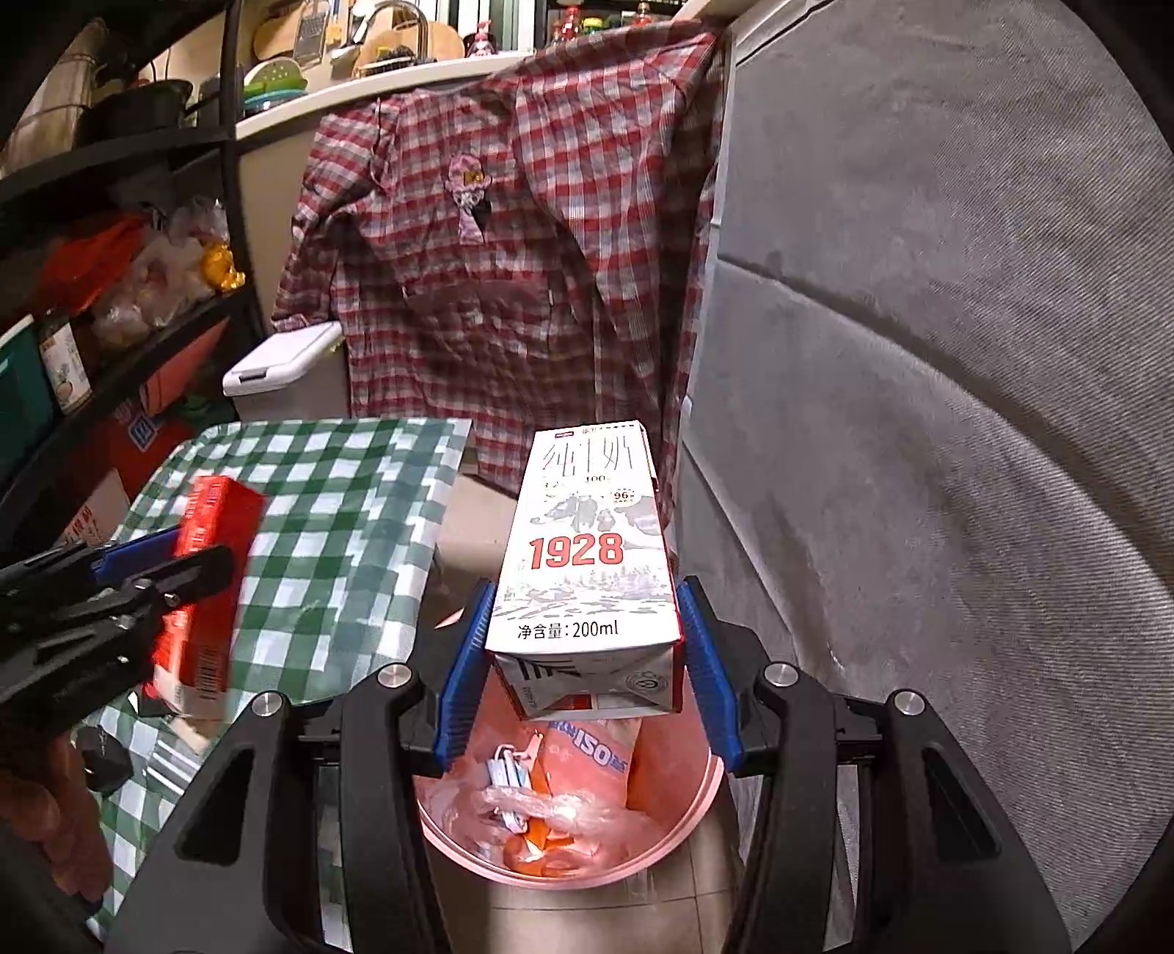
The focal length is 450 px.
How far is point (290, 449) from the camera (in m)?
0.48
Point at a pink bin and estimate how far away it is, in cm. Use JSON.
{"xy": [674, 780], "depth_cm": 31.4}
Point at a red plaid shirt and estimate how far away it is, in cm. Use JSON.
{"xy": [560, 319], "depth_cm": 59.9}
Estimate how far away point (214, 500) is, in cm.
14.1
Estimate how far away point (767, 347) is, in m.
0.29
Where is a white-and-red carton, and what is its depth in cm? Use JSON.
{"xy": [585, 627], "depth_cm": 10.0}
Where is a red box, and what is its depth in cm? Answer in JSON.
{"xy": [205, 528], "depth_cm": 13.5}
